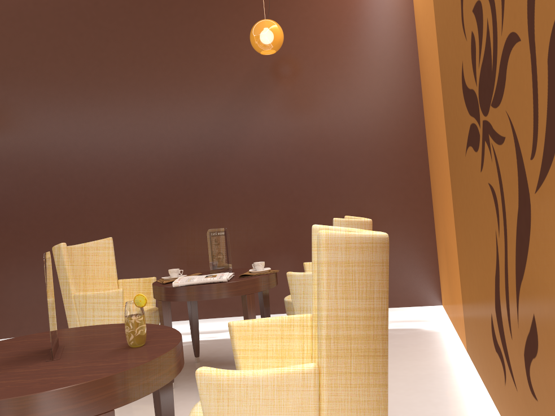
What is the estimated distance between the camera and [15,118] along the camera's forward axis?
5.02m

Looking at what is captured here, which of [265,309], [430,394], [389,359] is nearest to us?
[430,394]

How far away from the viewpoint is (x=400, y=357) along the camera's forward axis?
138 inches

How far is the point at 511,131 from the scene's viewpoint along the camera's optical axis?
155 centimetres

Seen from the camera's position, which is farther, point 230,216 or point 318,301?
point 230,216

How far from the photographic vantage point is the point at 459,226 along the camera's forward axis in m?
2.96

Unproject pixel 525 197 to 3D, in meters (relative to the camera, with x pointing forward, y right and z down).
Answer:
(1.46, 0.72, -0.03)

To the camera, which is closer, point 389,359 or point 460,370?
point 460,370

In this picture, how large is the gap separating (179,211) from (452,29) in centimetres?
328

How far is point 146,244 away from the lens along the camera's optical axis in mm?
5062

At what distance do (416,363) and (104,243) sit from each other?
8.18 ft

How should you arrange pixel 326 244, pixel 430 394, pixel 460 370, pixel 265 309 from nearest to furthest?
1. pixel 326 244
2. pixel 430 394
3. pixel 460 370
4. pixel 265 309

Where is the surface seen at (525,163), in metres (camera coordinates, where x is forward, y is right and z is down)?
(1.43, 0.71, -0.13)

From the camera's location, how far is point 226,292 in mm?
3114

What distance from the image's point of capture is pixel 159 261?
5.05 m

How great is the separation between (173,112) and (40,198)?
1.60 m

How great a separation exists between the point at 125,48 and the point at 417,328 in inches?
154

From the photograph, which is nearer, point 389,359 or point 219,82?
point 389,359

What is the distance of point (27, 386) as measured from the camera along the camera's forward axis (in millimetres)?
1308

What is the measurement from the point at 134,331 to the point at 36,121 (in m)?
4.15

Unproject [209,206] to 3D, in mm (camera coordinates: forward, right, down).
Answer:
(5024, -680, -11)

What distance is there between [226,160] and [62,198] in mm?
1696

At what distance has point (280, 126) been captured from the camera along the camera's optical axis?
16.2ft
